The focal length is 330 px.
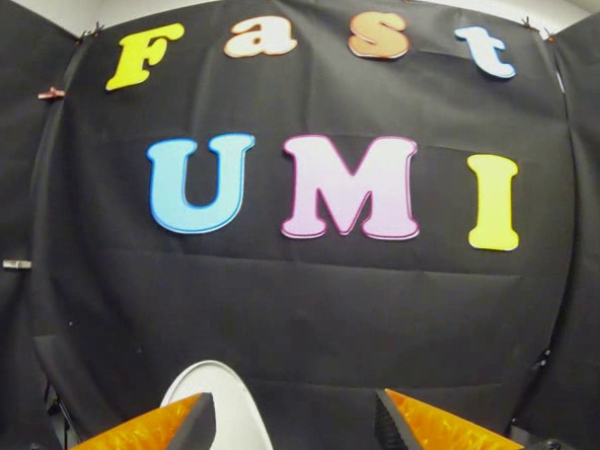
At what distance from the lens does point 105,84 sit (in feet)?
3.24

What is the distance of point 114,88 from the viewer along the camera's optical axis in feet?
3.20

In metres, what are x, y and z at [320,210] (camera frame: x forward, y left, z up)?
(0.886, -0.056, 0.046)

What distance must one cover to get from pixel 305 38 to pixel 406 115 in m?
0.47

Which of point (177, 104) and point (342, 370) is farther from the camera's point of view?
point (177, 104)

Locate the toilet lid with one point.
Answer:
[222, 430]

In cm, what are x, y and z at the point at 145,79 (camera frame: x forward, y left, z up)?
(97.4, 55.3, 62.0)

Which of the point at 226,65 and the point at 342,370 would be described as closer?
the point at 342,370

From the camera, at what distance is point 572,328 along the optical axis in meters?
0.71

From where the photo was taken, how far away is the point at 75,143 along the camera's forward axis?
3.212ft

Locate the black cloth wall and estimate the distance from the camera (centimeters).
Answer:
[310,318], 86.8 centimeters

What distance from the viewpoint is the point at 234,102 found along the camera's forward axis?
3.084 feet

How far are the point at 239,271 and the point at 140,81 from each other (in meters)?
0.86

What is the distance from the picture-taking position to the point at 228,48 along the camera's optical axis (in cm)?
96.2

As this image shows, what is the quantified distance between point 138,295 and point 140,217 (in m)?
0.28

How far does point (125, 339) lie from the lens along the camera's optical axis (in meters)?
0.93

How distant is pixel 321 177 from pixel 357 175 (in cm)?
9.8

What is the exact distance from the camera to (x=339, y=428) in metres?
0.84
